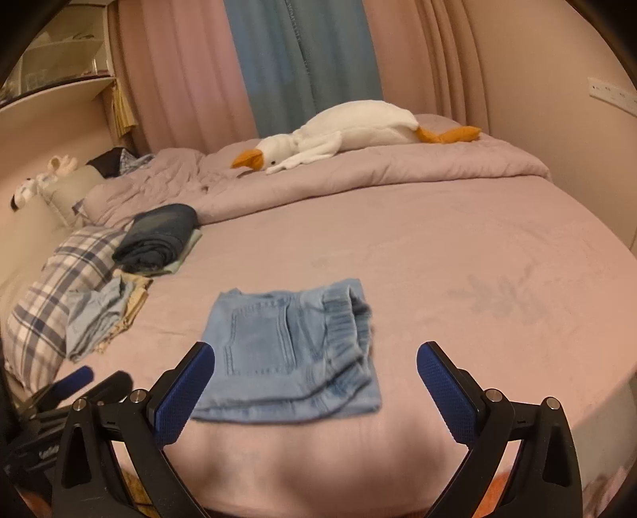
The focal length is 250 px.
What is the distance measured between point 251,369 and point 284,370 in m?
0.045

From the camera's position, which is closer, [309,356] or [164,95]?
[309,356]

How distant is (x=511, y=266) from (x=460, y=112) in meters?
1.398

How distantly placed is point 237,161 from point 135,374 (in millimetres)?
746

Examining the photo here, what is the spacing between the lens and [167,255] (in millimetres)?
527

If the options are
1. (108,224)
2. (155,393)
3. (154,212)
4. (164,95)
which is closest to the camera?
(155,393)

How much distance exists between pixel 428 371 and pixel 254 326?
247 mm

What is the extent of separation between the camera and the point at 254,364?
270mm

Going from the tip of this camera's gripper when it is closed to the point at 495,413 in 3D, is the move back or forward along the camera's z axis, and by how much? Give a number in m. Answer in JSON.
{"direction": "back", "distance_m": 0.076}

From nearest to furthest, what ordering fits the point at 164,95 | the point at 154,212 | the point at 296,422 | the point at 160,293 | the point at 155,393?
the point at 155,393 → the point at 296,422 → the point at 160,293 → the point at 154,212 → the point at 164,95

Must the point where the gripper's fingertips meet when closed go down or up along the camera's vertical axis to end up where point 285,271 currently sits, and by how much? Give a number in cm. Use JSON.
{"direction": "up", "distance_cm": 3.9}

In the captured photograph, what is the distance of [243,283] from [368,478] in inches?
14.69

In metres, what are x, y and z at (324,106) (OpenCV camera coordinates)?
(0.035, -0.941, 1.163)

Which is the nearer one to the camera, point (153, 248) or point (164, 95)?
point (153, 248)

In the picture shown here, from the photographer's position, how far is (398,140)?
729 mm

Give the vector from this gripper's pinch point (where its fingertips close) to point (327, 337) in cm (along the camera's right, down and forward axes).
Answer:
(0.8, 2.6, 10.6)

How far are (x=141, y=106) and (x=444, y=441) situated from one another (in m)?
2.003

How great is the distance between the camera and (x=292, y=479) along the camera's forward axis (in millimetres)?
177

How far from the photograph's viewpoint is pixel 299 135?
0.868 m

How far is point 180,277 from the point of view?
20.20 inches

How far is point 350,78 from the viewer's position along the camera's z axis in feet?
3.448

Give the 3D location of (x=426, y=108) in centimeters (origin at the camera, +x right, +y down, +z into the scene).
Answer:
(65.3, -99.6, 113.7)

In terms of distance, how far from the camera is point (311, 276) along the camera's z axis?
16.30 inches

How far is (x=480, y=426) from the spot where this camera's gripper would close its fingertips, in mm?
91

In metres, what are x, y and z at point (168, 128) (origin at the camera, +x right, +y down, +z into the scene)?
(-0.991, -0.959, 1.201)

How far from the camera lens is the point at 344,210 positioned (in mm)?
580

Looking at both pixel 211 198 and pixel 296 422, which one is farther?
pixel 211 198
